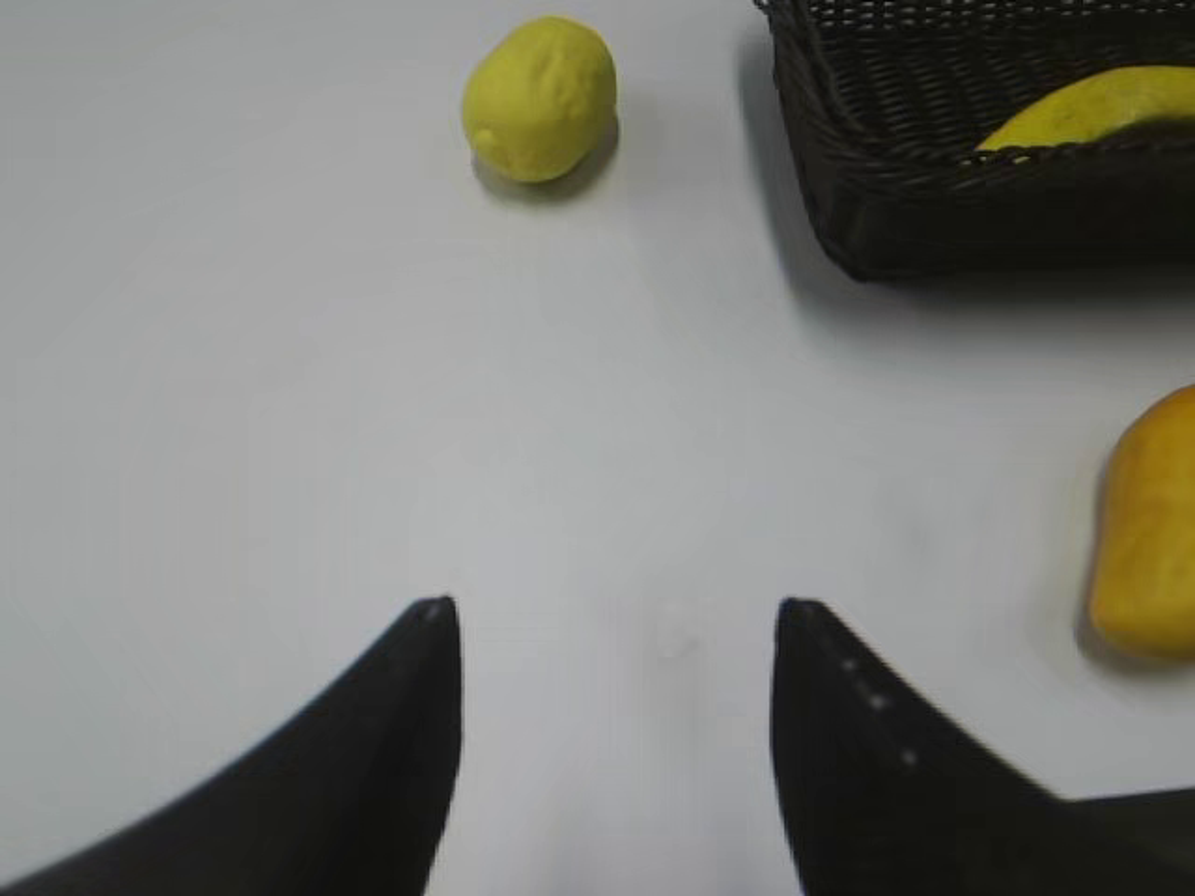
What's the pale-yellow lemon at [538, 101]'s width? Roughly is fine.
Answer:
approx. 7 cm
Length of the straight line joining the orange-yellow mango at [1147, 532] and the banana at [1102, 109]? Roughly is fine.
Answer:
approx. 19 cm
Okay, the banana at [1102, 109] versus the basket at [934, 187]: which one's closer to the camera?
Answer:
the basket
